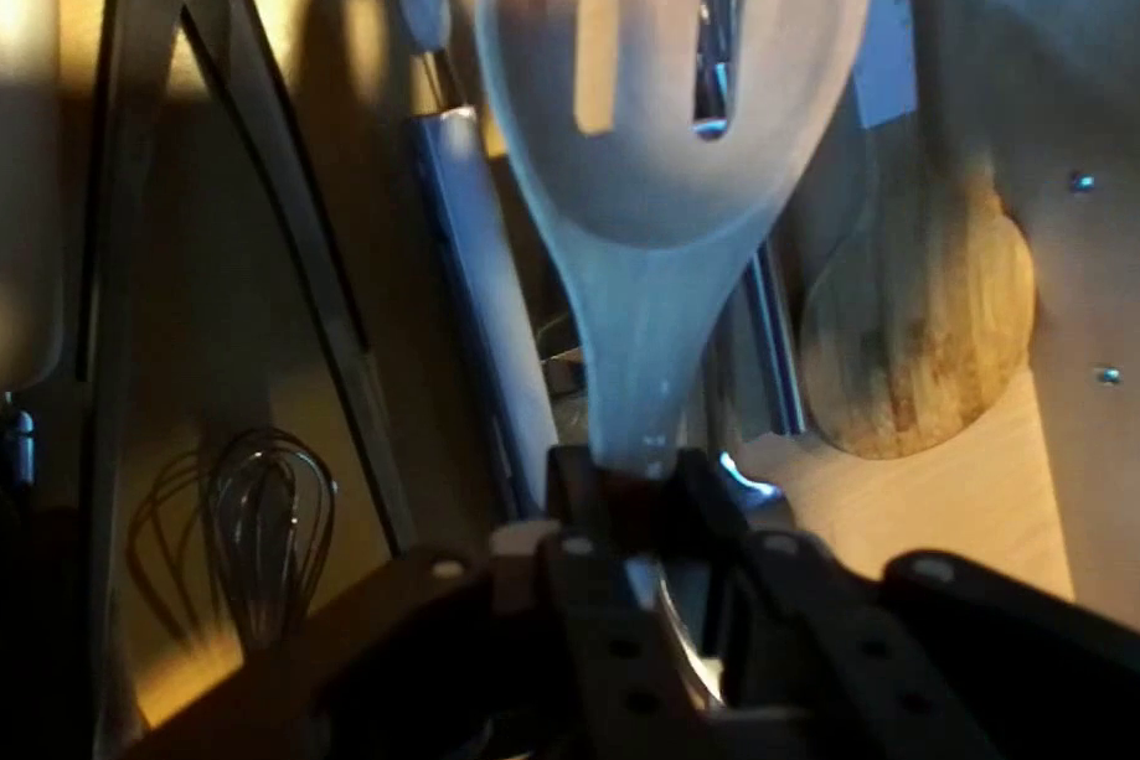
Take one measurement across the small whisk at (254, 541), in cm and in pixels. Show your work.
True size ≈ 3.7 cm
Opposite edges: (210, 545), (331, 535)
Size in pixels = √((331 - 210)² + (545 - 535)²) = 121 px
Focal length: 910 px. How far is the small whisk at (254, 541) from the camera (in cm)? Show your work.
Depth = focal length · true size / size in pixels = 910 · 3.7 / 121 = 27.8 cm
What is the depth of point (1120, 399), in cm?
33.5
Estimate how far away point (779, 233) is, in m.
0.308
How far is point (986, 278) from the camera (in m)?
0.335
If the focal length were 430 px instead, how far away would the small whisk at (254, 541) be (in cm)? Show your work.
Depth = focal length · true size / size in pixels = 430 · 3.7 / 121 = 13.1 cm
